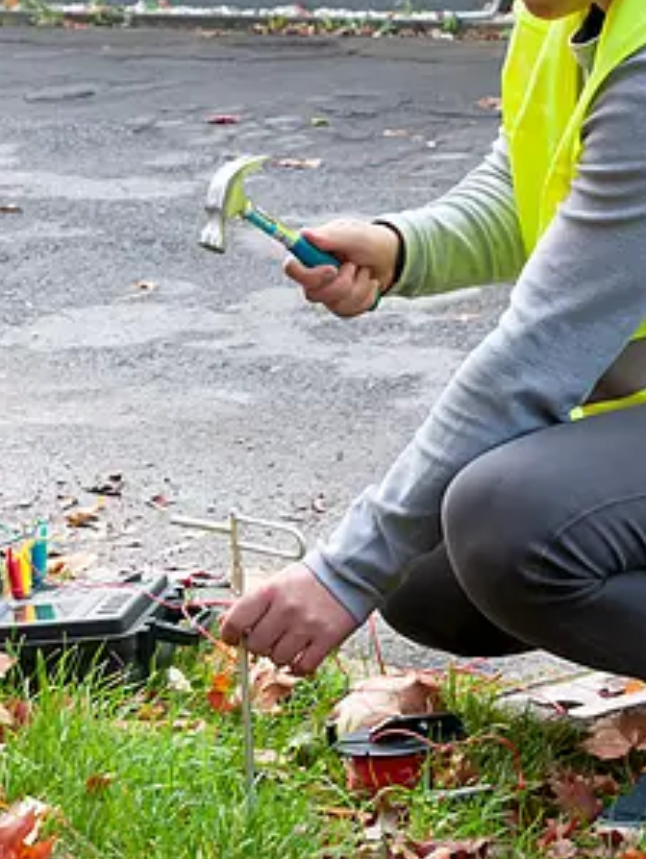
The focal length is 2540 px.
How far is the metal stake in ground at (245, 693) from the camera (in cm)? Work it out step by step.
Opposite edges: (174, 514), (252, 798)
Actual span ≈ 35.5 cm
Apparent span = √((252 − 174)² + (798 − 514)²) = 295 px
Distance = focal length × actual span / apparent span = 2540 × 35.5 / 295 = 305.7 cm
